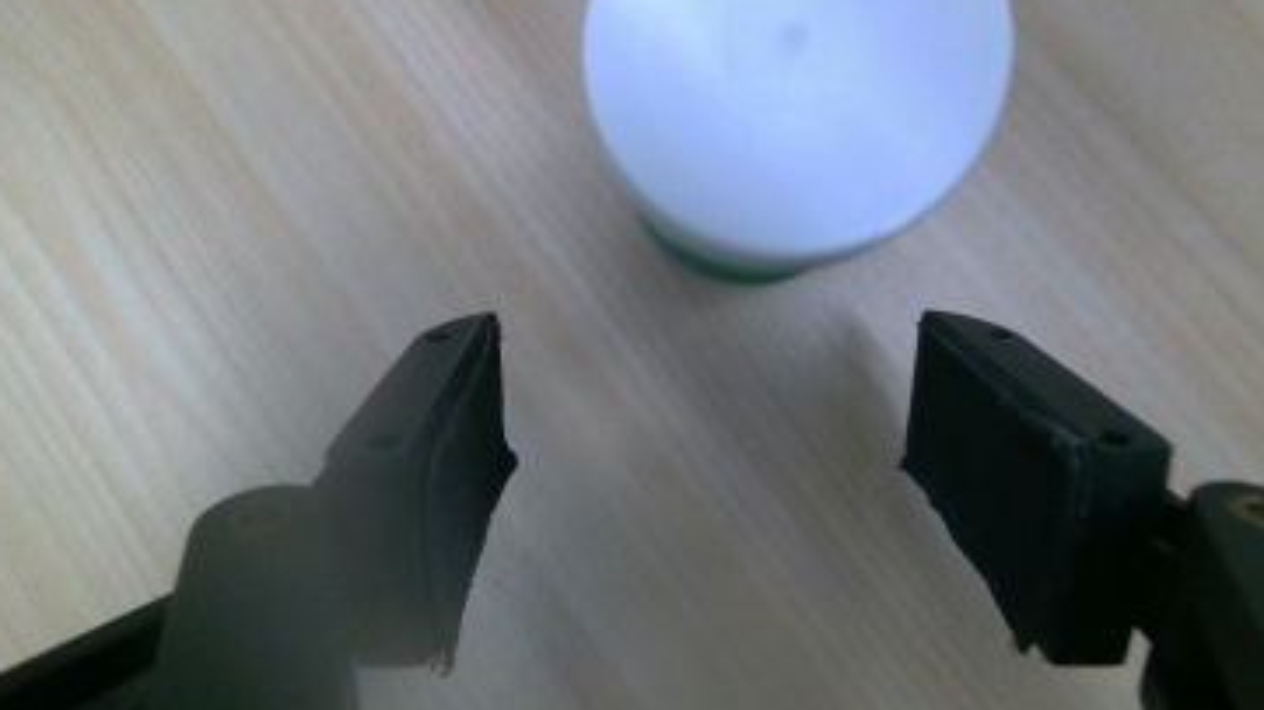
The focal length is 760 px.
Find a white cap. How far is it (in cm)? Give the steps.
Location: (796, 29)
Endpoints: (589, 87), (1006, 87)
Apparent span = 1006 - 589 = 417 px
Real span ~ 3.9 cm
Depth = focal length * real span / apparent span = 760 * 3.9 / 417 = 7.1 cm
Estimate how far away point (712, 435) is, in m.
0.127
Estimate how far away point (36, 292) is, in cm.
13.3
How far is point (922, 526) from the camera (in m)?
0.125
